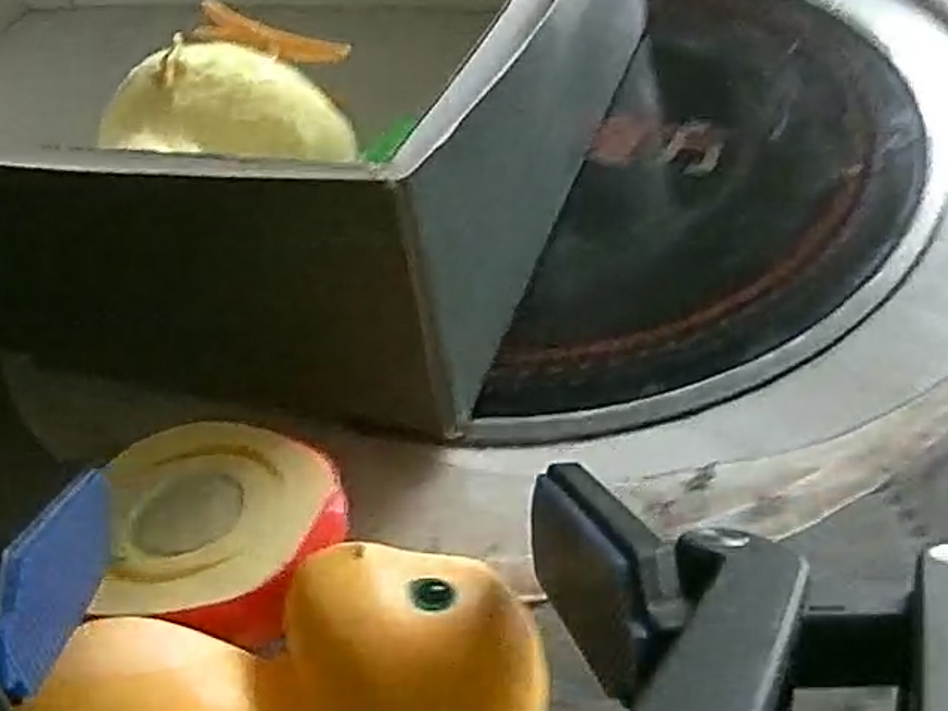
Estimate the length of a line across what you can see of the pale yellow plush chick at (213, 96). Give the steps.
Real size ≈ 5.8 cm
Opposite edges: (117, 88), (339, 108)
Size in the image = √((339 - 117)² + (108 - 88)²) = 223 px
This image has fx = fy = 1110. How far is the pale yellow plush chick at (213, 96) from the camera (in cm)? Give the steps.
Distance = focal length × real size / size in the image = 1110 × 5.8 / 223 = 28.9 cm
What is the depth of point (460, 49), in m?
0.354
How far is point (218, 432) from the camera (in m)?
0.201
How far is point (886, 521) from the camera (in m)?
0.175
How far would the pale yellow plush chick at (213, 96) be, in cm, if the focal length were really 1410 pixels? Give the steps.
Distance = focal length × real size / size in the image = 1410 × 5.8 / 223 = 36.7 cm
